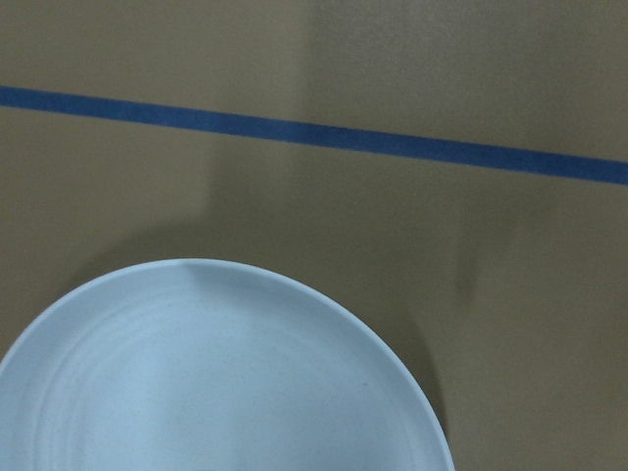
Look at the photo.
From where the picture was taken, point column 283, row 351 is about 21.6 cm away.
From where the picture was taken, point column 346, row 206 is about 21.6 cm away.
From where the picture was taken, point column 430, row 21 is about 20.5 cm away.
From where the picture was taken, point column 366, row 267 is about 21.8 cm away.
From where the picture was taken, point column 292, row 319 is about 20.8 cm away.
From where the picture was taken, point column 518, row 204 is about 20.8 cm away.
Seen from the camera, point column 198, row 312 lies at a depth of 21.6 cm.
